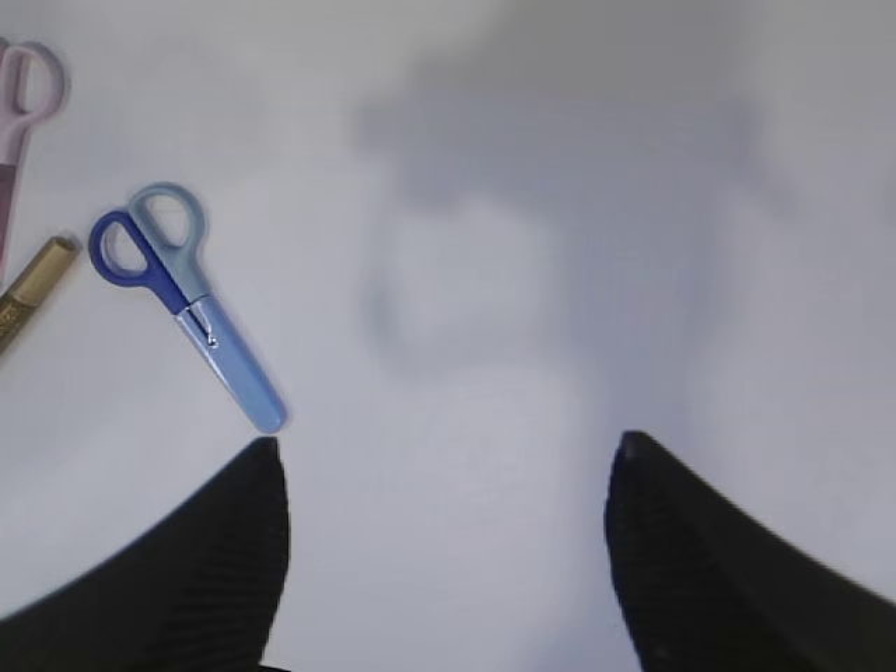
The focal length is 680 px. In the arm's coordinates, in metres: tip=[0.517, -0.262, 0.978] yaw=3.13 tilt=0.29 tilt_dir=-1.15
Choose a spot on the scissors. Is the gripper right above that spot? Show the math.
Scissors: pixel (172, 273)
Where the gripper would land: (487, 297)
Gap right in the picture ≈ -0.142 m
Gap up in the picture ≈ 0.009 m
Picture right, in the arm's axes = (cos(yaw), sin(yaw)) = (cos(3.13), sin(3.13)) = (-1.000, 0.012)
Picture up, in the arm's axes = (-sin(yaw), cos(yaw)) = (-0.012, -1.000)
Move = gap right · picture right + gap up · picture up = -0.142 · (-1.000, 0.012) + 0.009 · (-0.012, -1.000) = (0.142, -0.011) m
Goal = tip + move = (0.517, -0.262) + (0.142, -0.011) = (0.659, -0.273) m
Length of the move = √(0.142² + (-0.011)²) = 0.142 m
Lined up (within 0.02 m)? 0.142 ≥ 0.02, so no
